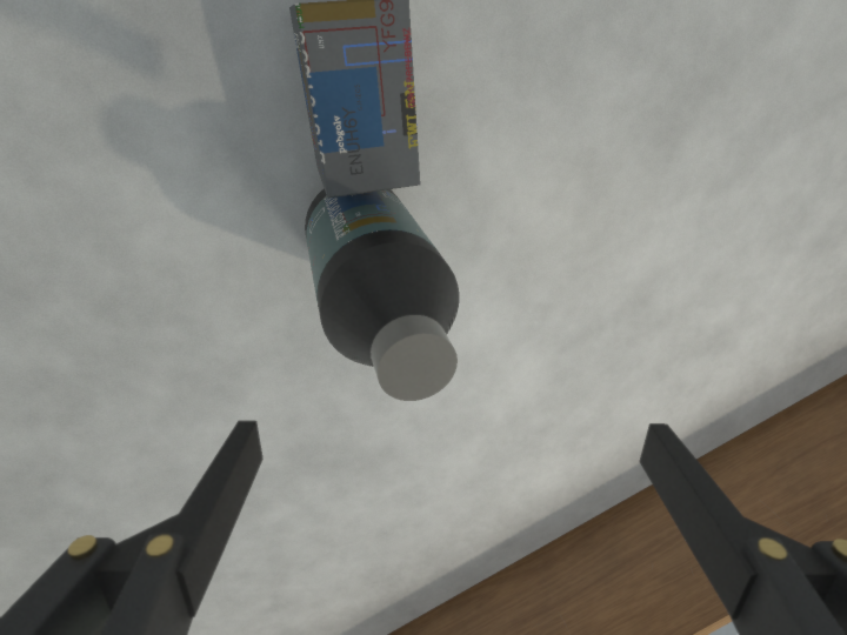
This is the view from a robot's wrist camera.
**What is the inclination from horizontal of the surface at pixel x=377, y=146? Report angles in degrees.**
~0°

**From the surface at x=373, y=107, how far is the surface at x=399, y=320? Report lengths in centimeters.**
~9.7 cm

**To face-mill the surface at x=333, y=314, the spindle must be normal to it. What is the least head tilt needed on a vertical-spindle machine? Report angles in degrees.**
~58°

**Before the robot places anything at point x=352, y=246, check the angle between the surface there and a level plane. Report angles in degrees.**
~90°

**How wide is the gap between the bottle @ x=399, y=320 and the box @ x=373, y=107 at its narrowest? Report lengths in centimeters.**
~0.8 cm

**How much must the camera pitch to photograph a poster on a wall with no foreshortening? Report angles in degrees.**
~55°

